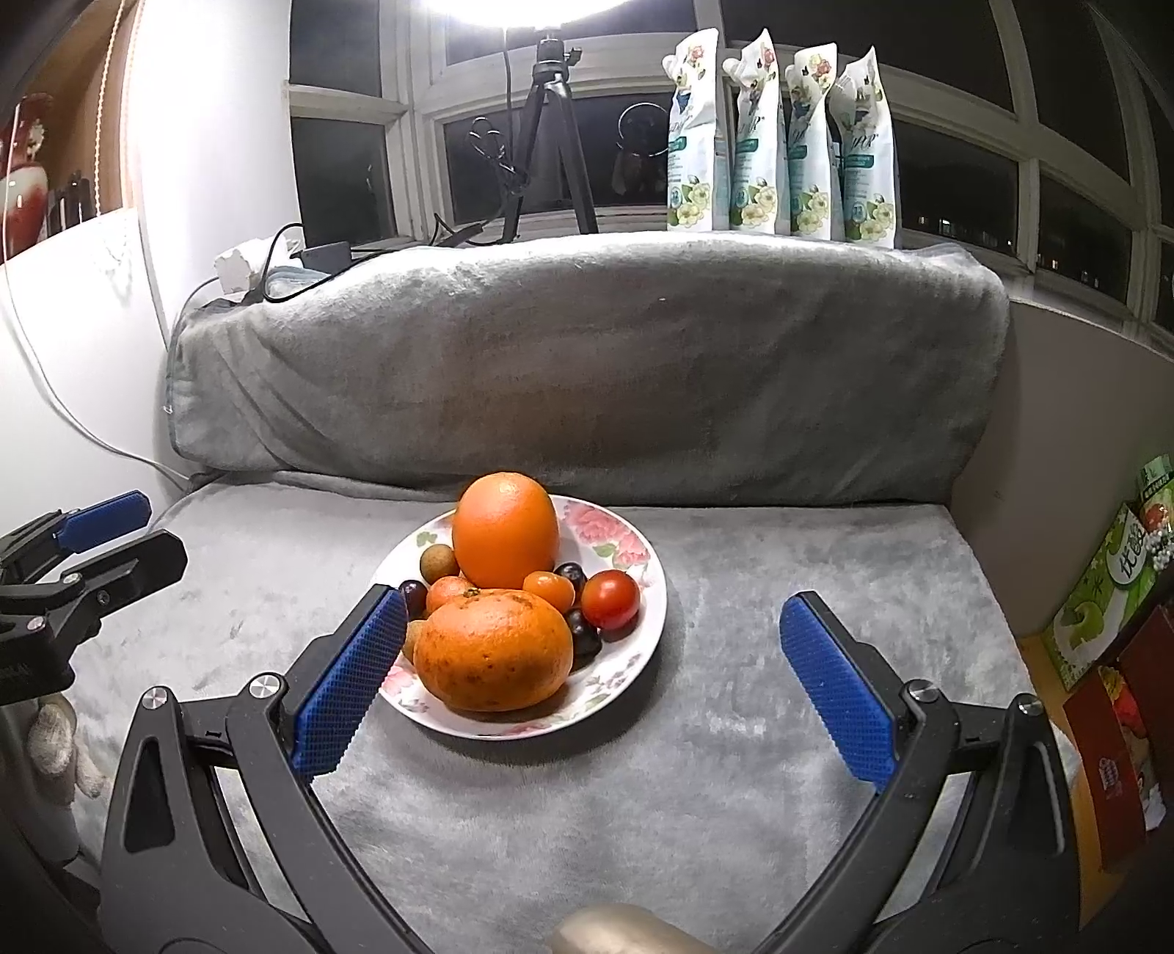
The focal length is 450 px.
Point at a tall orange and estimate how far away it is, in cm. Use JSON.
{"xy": [503, 521], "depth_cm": 24.5}
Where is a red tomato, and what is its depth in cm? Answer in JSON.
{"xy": [609, 601], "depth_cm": 21.9}
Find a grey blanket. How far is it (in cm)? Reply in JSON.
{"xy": [650, 365], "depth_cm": 28.6}
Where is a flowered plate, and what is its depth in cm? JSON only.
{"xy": [596, 538], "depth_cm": 28.8}
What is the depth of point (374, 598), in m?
0.098
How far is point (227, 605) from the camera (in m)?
0.269
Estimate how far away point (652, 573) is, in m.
0.247
